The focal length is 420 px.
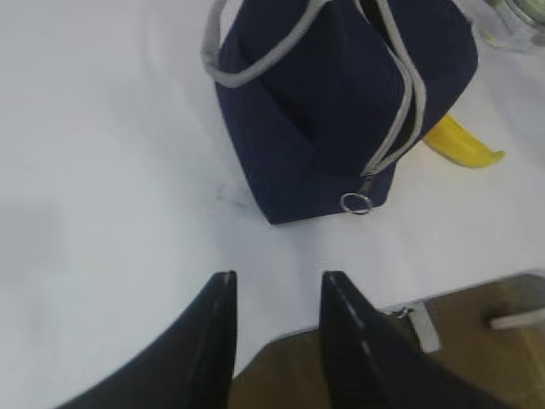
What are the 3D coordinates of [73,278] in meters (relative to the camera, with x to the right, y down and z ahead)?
(-0.181, 0.067, 0.393)

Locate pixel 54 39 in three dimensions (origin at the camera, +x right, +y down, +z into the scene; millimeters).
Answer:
(-274, -208, 534)

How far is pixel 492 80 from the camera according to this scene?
2.314 feet

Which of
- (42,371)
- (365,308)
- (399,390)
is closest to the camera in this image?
(399,390)

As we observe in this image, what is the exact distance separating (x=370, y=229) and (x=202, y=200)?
196 millimetres

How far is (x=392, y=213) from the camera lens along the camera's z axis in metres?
0.52

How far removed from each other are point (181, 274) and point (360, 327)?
13.80 inches

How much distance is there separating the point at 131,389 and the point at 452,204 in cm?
54.2

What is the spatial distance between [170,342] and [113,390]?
0.02m

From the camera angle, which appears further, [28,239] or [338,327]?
[28,239]

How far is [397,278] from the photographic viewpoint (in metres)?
0.47

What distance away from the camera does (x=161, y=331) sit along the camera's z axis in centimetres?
38.9

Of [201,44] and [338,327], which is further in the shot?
[201,44]

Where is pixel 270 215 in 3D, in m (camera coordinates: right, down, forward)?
(-0.002, 0.012, 0.454)

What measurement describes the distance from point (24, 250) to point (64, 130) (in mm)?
145

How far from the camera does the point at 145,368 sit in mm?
74

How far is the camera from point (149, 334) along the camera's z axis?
38.5cm

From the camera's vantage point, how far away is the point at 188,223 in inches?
17.59

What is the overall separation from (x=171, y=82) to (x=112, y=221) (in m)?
0.21

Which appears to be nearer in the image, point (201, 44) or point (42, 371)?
point (42, 371)

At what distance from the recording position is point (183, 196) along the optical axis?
0.46 meters

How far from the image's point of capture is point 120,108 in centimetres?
50.2

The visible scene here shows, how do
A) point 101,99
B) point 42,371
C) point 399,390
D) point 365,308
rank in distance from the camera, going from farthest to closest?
1. point 101,99
2. point 42,371
3. point 365,308
4. point 399,390
